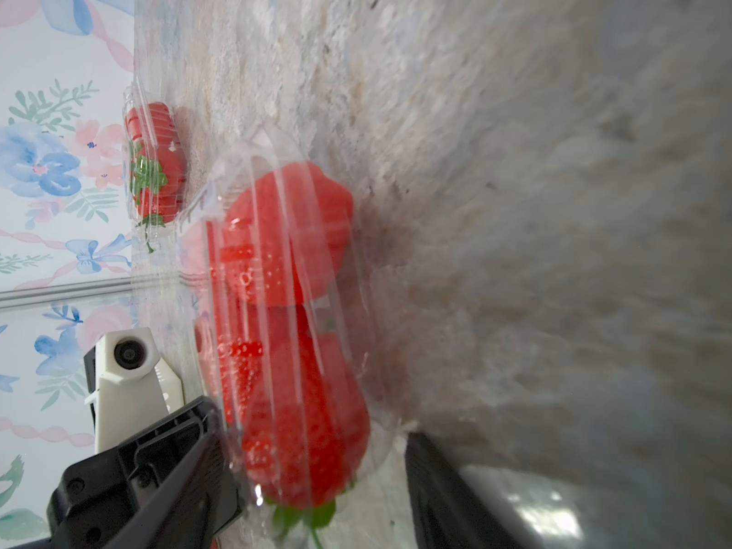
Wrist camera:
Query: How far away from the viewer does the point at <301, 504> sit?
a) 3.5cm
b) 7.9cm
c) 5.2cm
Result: b
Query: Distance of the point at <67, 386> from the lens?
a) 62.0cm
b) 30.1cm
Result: a
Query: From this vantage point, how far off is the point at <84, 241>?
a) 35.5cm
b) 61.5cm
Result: b
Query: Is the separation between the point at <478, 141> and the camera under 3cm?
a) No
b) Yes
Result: a
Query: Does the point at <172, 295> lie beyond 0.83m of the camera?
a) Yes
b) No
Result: b
